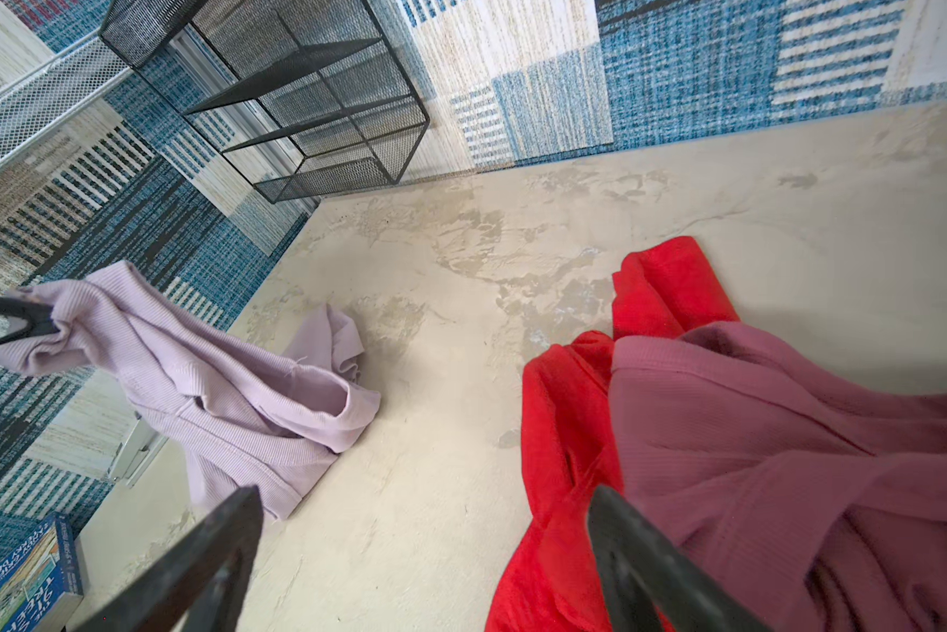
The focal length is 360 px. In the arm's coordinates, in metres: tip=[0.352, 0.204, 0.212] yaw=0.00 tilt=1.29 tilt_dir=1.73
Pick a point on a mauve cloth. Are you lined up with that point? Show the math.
Mauve cloth: pixel (259, 412)
Spot straight below the gripper: (557, 595)
Offset right in the picture ≈ -0.219 m
Offset up in the picture ≈ 0.136 m
Picture right, in the arm's axes = (cos(yaw), sin(yaw)) = (cos(0.00), sin(0.00)) = (1.000, 0.000)
Picture up, in the arm's axes = (-sin(yaw), cos(yaw)) = (0.000, 1.000)
Move = offset right × picture right + offset up × picture up = -0.219 × (1.000, 0.000) + 0.136 × (0.000, 1.000) = (-0.219, 0.136) m
New position = tip + move = (0.352, 0.204) + (-0.219, 0.136) = (0.133, 0.340) m
Distance to move = √((-0.219)² + 0.136²) = 0.258 m
Lined up (within 0.02 m)? 0.258 ≥ 0.02, so no
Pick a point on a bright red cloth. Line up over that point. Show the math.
Bright red cloth: pixel (673, 298)
Spot straight below the gripper: (557, 595)
Offset right in the picture ≈ 0.125 m
Offset up in the picture ≈ 0.168 m
Picture right, in the arm's axes = (cos(yaw), sin(yaw)) = (cos(0.00), sin(0.00)) = (1.000, 0.000)
Picture up, in the arm's axes = (-sin(yaw), cos(yaw)) = (0.000, 1.000)
Move = offset right × picture right + offset up × picture up = 0.125 × (1.000, 0.000) + 0.168 × (0.000, 1.000) = (0.125, 0.168) m
New position = tip + move = (0.352, 0.204) + (0.125, 0.168) = (0.477, 0.372) m
Distance to move = √(0.125² + 0.168²) = 0.209 m
Lined up to begin with (within 0.02 m)? 0.209 ≥ 0.02, so no
